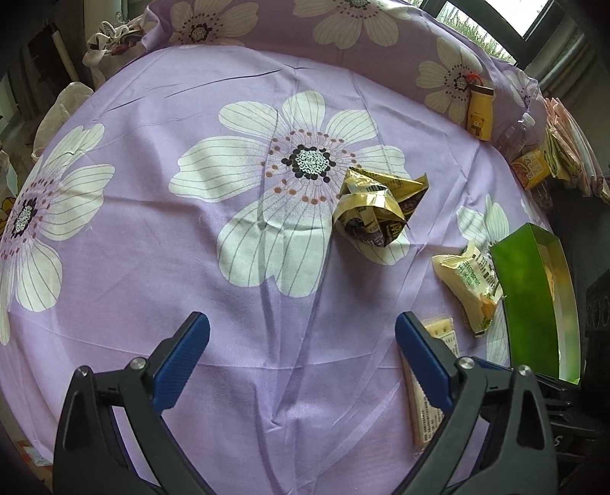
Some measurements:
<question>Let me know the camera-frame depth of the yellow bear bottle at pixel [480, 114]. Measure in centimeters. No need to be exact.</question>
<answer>37</answer>
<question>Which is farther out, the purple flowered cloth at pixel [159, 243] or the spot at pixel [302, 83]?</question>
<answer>spot at pixel [302, 83]</answer>
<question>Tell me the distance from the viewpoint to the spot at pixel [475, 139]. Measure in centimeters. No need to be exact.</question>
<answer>39</answer>
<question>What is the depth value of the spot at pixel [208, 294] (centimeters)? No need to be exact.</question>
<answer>14</answer>
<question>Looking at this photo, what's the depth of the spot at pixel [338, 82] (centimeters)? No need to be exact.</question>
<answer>30</answer>
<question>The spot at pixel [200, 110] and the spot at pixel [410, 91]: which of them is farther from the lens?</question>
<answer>spot at pixel [410, 91]</answer>
